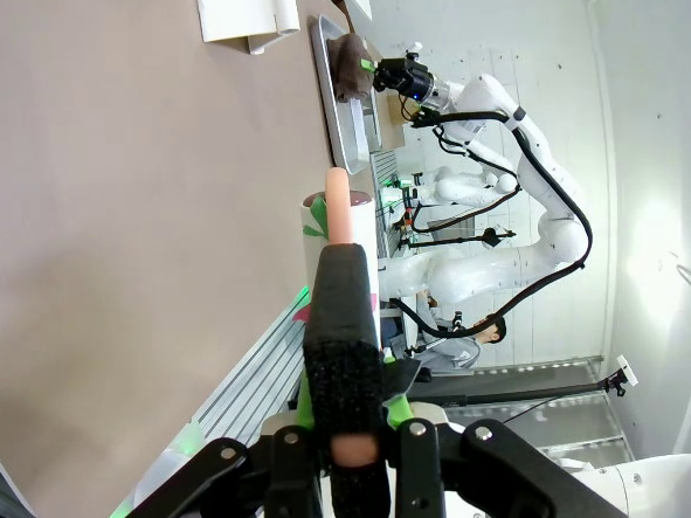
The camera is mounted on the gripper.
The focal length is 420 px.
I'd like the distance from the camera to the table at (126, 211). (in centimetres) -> Approx. 30.1 centimetres.
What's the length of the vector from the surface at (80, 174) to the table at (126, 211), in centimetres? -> Approx. 5.4 centimetres.
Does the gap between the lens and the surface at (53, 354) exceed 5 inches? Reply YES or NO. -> YES.
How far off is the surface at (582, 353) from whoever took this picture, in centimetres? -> Approx. 420.1 centimetres.
